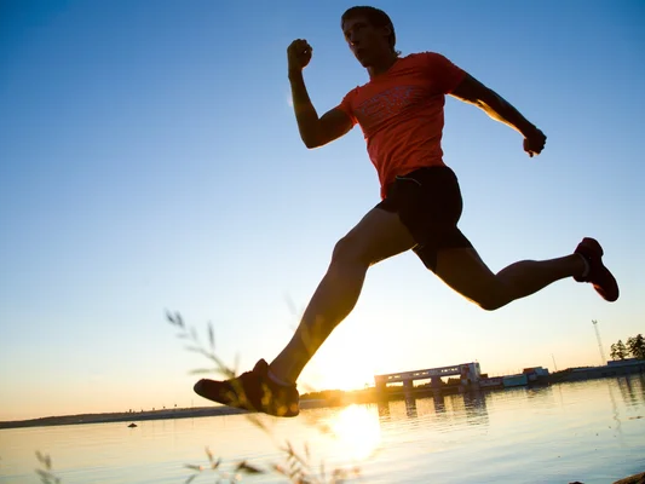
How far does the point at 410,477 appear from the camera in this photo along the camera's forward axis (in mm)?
9375

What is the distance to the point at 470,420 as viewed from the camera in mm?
21778

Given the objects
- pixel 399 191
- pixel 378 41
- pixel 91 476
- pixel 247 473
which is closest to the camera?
pixel 247 473

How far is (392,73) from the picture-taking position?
8.53 feet

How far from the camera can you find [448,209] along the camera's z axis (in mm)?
2264

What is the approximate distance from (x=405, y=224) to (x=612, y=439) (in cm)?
1160

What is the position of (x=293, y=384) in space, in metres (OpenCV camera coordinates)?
(-0.12, 0.58, 1.94)

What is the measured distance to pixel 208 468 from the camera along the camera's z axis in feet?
4.01

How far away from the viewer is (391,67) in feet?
8.72

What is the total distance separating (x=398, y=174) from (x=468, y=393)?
250 feet

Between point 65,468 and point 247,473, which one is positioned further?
point 65,468

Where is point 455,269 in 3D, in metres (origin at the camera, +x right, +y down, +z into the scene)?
(0.67, 0.14, 2.36)

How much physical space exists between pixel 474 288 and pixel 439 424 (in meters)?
22.0

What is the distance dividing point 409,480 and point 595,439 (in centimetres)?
525

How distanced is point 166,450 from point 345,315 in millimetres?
28388

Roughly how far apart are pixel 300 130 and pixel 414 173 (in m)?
0.79

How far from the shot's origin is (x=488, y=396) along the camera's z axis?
5332cm

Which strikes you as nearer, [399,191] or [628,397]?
[399,191]

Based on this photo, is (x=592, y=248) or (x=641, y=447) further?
(x=641, y=447)

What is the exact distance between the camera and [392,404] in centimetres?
6873

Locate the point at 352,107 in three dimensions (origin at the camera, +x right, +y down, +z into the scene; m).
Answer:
(0.17, -0.78, 2.72)

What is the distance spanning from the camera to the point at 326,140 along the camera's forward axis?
108 inches

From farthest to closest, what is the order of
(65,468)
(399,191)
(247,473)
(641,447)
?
(65,468) > (641,447) > (399,191) > (247,473)
